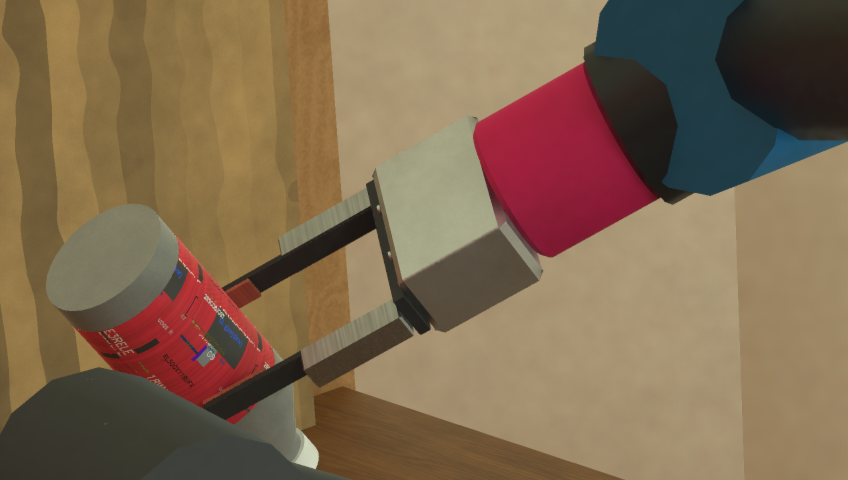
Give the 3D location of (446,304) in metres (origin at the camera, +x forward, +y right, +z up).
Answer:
(1.444, 0.010, -0.029)

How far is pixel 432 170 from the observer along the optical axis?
1471mm

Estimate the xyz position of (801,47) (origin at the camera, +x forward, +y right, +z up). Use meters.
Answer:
(1.289, 0.150, 0.076)

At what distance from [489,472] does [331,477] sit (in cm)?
130.7

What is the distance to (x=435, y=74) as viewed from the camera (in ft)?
12.792

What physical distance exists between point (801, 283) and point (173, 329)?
0.878m

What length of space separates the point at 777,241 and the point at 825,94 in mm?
974

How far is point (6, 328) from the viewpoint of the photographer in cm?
205.7

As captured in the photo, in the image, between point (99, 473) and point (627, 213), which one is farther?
point (627, 213)

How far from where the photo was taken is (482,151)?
1437mm

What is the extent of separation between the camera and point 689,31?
4.559 feet

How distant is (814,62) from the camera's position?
50.35 inches

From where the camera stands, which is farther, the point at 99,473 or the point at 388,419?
the point at 388,419

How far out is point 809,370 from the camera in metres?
2.256

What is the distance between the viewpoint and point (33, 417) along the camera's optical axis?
0.840m

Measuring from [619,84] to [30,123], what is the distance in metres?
0.708

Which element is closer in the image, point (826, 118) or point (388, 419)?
point (826, 118)
